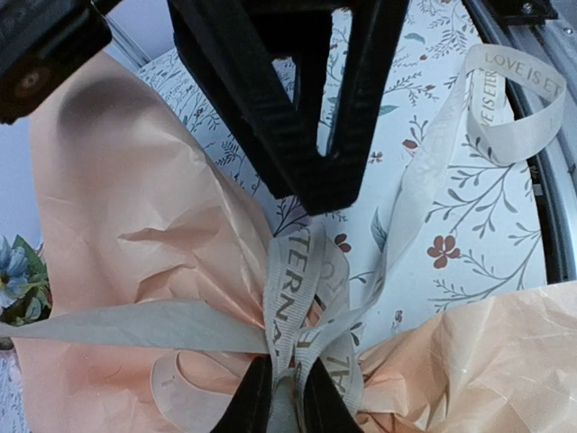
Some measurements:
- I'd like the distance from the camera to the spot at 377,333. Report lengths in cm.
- 14.5 cm
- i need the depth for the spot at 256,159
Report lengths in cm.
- 10.5 cm
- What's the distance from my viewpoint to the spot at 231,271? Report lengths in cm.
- 13.4 cm
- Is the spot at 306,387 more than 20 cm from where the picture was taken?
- no
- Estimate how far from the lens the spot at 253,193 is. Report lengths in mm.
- 237 mm
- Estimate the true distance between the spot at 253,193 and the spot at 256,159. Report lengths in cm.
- 13.2 cm
